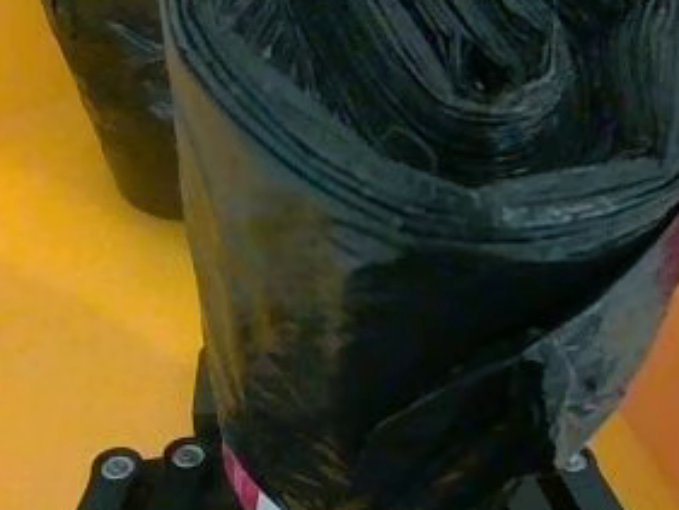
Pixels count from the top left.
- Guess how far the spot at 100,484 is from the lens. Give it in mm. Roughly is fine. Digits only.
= 139
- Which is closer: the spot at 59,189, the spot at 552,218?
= spot at 552,218
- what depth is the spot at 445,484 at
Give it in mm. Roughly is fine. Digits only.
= 102
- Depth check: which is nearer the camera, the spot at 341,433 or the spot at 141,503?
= spot at 341,433
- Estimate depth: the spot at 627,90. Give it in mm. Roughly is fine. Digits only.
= 82
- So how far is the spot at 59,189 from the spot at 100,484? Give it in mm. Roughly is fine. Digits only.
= 139
